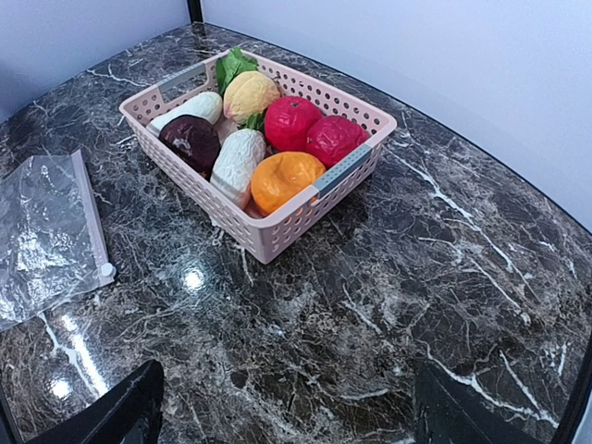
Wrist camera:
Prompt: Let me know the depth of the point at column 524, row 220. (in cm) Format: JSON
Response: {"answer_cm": 34.6}

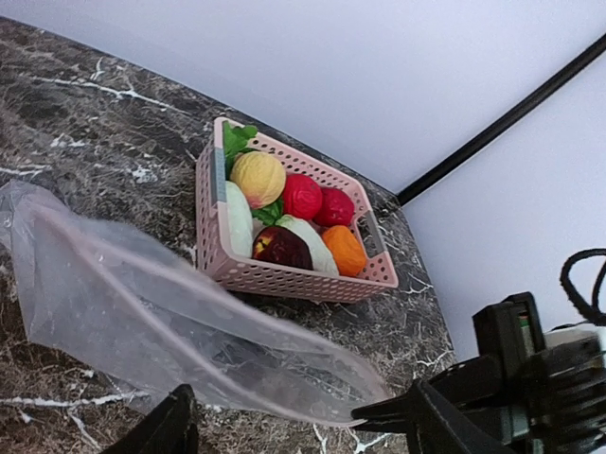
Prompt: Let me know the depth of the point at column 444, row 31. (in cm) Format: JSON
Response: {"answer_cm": 54.3}

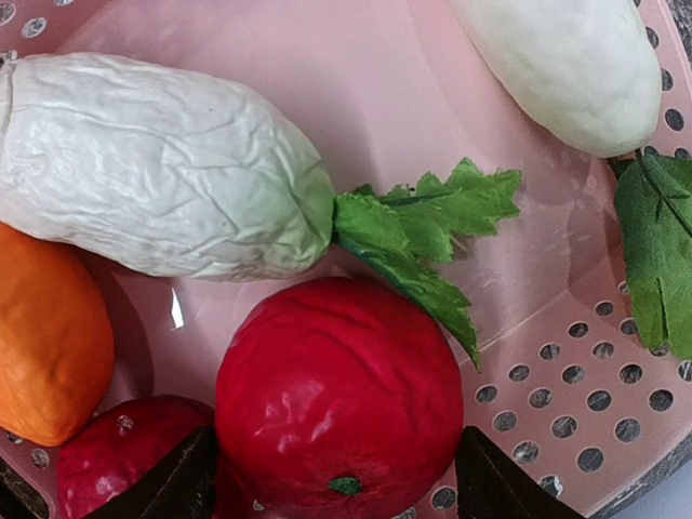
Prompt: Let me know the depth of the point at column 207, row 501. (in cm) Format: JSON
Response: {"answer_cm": 8.1}

